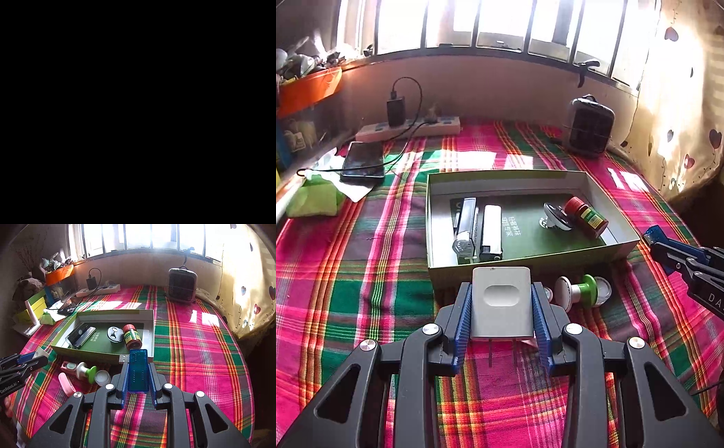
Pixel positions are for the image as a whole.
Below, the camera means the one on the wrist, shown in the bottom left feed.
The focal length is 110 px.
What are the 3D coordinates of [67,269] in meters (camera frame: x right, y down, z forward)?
(-0.435, -0.437, 0.442)

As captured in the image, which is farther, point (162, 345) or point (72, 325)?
point (72, 325)

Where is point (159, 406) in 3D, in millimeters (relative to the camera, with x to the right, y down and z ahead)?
(16, 47, 63)

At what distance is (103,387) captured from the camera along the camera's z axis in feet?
0.241

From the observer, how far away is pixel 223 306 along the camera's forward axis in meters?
0.403

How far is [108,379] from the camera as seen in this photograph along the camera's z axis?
0.533 feet

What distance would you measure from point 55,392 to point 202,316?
46.9 cm

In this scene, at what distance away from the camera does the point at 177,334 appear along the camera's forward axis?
252mm

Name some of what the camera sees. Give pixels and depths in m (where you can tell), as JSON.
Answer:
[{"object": "small clear jar", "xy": [103, 377]}, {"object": "translucent blue USB dongle", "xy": [138, 370], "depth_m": 0.113}, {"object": "red-capped bottle", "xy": [132, 337], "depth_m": 0.205}, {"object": "small heater", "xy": [182, 285], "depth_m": 0.326}, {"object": "round black-and-white disc", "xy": [114, 334], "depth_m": 0.234}]

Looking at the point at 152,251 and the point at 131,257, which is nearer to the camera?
the point at 152,251

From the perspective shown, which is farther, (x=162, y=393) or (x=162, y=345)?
(x=162, y=345)

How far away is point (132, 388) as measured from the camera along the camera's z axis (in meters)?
0.104

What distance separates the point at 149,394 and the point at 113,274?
24.64 inches

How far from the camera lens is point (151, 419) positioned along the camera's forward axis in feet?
0.414

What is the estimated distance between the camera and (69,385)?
0.481ft

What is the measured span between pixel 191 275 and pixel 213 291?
0.275 meters

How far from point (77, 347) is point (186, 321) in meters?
0.306

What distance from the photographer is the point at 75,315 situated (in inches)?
11.53
